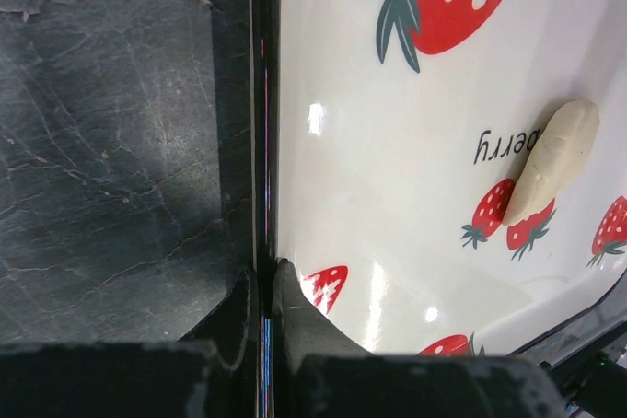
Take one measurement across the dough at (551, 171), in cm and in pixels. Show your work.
True size ≈ 6.4 cm
Edge pixels: (530, 215), (587, 100)
Apparent size = sqrt((587 - 530)^2 + (215 - 100)^2) = 128 px
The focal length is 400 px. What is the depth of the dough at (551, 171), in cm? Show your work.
Distance from the camera = focal length * true size / apparent size = 400 * 6.4 / 128 = 20.0 cm
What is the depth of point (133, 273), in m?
0.129
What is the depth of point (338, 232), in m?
0.165
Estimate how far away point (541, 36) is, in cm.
17.9
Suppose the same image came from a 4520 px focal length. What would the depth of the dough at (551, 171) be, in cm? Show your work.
Distance from the camera = focal length * true size / apparent size = 4520 * 6.4 / 128 = 226.0 cm
